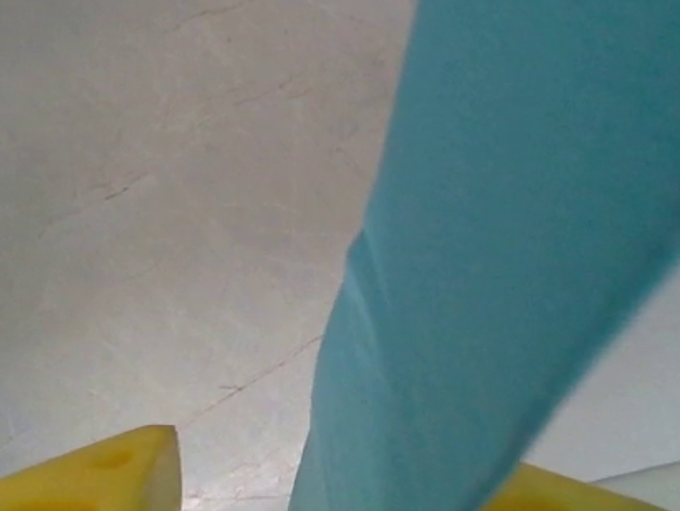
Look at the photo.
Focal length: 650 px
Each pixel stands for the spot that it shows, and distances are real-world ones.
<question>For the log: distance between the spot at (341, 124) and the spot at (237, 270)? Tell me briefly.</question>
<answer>About 0.065 metres.</answer>
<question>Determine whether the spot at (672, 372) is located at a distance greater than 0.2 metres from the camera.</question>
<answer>Yes</answer>
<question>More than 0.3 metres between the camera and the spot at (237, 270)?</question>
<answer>No</answer>
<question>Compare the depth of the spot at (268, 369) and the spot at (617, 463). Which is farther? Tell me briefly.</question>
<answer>The spot at (617, 463).</answer>
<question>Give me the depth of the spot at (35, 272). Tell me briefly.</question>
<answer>That's 0.194 metres.</answer>
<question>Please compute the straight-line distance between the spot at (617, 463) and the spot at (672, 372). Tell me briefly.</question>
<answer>Roughly 0.051 metres.</answer>
